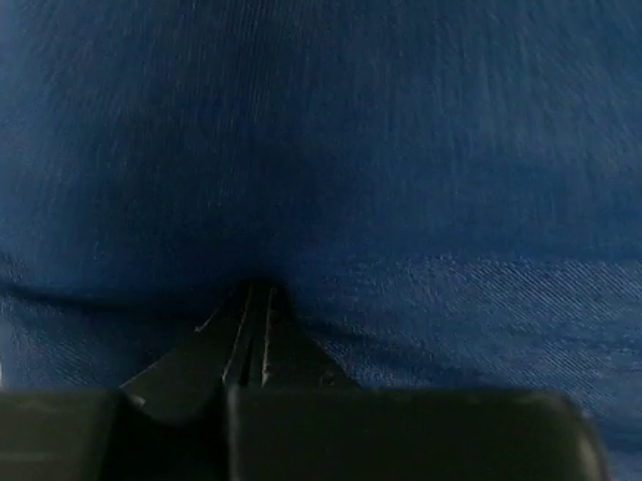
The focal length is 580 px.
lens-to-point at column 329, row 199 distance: 13.8 cm
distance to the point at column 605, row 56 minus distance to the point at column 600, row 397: -6.3 cm
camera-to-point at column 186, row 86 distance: 11.7 cm
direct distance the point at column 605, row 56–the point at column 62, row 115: 11.7 cm
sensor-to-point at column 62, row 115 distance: 11.7 cm
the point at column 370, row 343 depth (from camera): 16.3 cm
